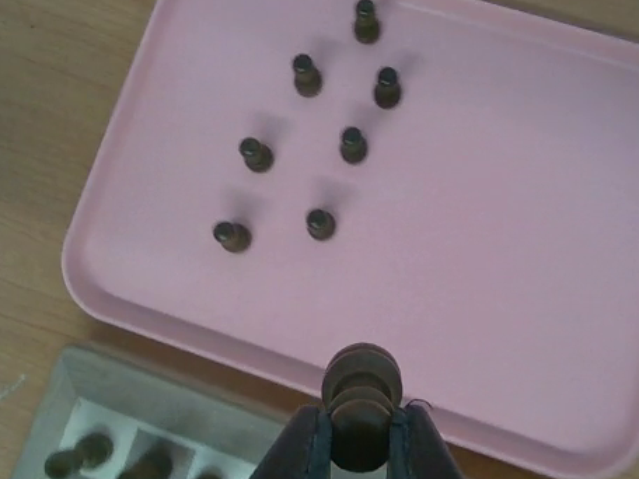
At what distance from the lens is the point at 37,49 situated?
0.329 meters

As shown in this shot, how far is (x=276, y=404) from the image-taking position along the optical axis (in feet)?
0.933

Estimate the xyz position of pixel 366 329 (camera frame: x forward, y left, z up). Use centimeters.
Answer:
(28.2, -2.4, -4.7)

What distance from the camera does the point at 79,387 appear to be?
10.75 inches

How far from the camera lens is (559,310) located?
27.1 cm

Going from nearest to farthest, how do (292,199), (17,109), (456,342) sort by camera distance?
(456,342) → (292,199) → (17,109)

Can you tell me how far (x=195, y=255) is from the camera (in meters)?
0.298

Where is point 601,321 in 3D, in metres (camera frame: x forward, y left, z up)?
(0.268, -0.143, -0.042)

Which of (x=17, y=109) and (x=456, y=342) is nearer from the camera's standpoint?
(x=456, y=342)

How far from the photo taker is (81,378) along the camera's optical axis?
274 millimetres

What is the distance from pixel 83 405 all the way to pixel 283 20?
228 mm

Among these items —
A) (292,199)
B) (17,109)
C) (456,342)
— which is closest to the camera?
(456,342)

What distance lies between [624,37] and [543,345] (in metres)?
0.174

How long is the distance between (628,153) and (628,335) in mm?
95

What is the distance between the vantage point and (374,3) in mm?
304

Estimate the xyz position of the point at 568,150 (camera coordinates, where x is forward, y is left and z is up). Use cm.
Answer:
(28.2, -13.2, 4.7)

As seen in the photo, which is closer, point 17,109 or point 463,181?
point 463,181

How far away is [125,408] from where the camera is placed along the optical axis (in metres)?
0.269

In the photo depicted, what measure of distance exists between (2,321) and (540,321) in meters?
0.288

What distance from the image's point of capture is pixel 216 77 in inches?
12.22

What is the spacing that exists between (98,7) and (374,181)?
19.3 cm

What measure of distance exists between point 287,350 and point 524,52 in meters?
0.204
